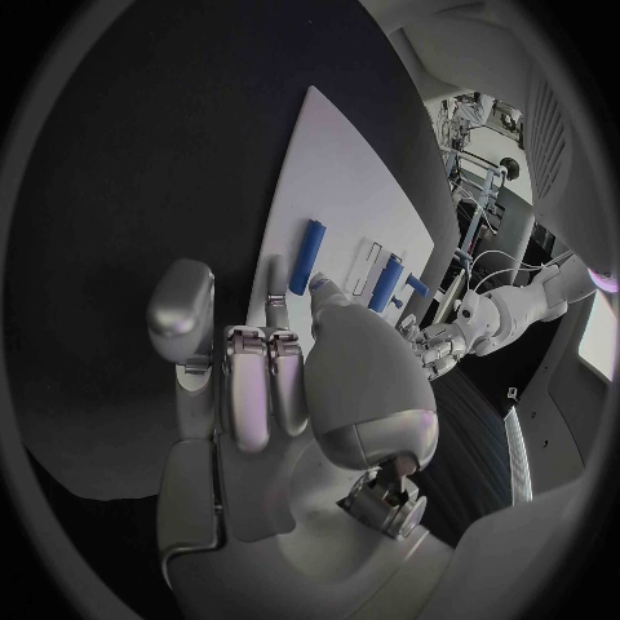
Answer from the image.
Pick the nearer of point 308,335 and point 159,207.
point 159,207
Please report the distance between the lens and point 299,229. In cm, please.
13.2 centimeters
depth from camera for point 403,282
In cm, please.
29.4 centimeters
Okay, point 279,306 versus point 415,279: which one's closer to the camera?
point 279,306
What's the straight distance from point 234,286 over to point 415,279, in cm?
30.1 centimeters
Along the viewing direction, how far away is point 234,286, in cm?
12.7 centimeters
